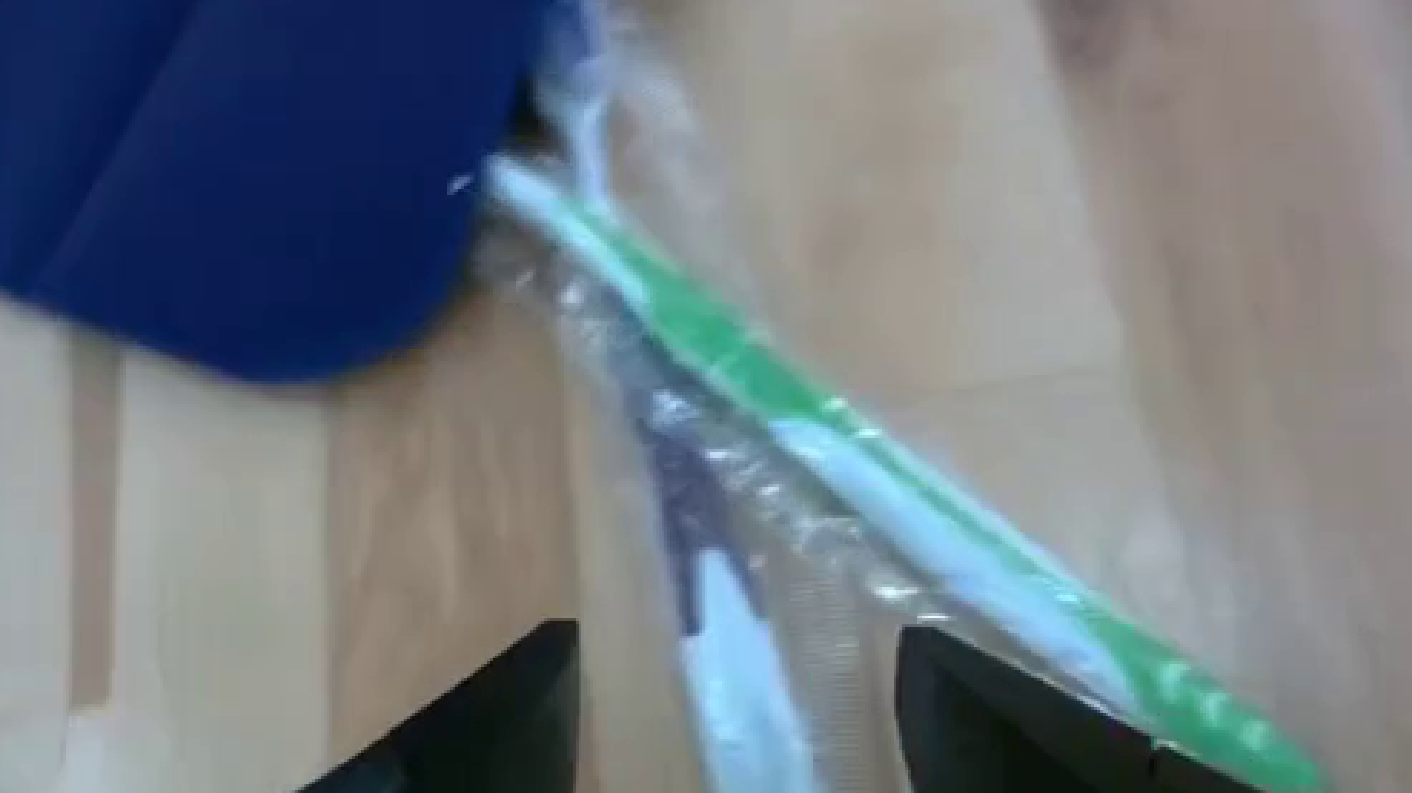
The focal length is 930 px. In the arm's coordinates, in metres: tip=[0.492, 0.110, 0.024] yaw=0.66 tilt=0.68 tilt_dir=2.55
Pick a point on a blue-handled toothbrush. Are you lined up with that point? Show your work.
Blue-handled toothbrush: at (723, 657)
Spot straight below the gripper: (776, 681)
Error right in the image ≈ -0.008 m
Error up in the image ≈ 0.004 m
Image right, in the arm's axes = (cos(yaw), sin(yaw)) = (cos(0.66), sin(0.66)) = (0.790, 0.613)
Image up, in the arm's axes = (-sin(yaw), cos(yaw)) = (-0.613, 0.790)
Move = error right × image right + error up × image up = -0.008 × (0.790, 0.613) + 0.004 × (-0.613, 0.790) = (-0.009, -0.002) m
Goal = tip + move = (0.492, 0.110) + (-0.009, -0.002) = (0.483, 0.108) m
Distance to move = √((-0.009)² + (-0.002)²) = 0.009 m
Lined up (within 0.02 m)? 0.009 < 0.02, so yes
